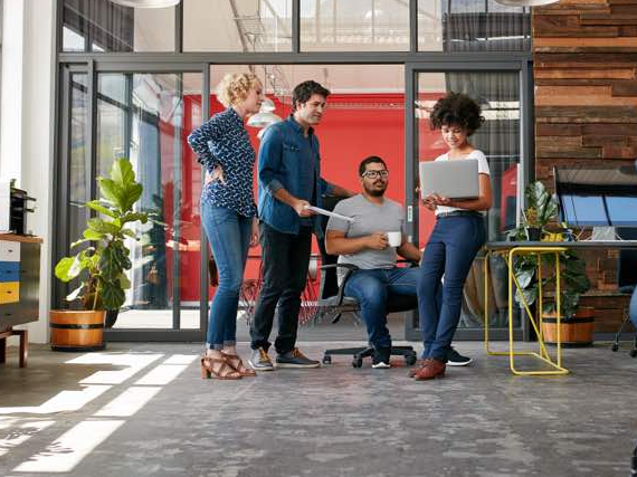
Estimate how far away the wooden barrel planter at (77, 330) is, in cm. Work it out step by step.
Edge pixels: (49, 330), (105, 330)
Real span ≈ 36.1 cm
Span in the image = 105 - 49 = 56 px
Focal length ≈ 850 px
Distance from the camera = focal length * real span / span in the image = 850 * 36.1 / 56 = 547.9 cm
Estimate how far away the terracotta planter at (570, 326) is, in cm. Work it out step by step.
Edge pixels: (540, 326), (594, 326)
Real span ≈ 36.8 cm
Span in the image = 594 - 540 = 54 px
Distance from the camera = focal length * real span / span in the image = 850 * 36.8 / 54 = 579.3 cm
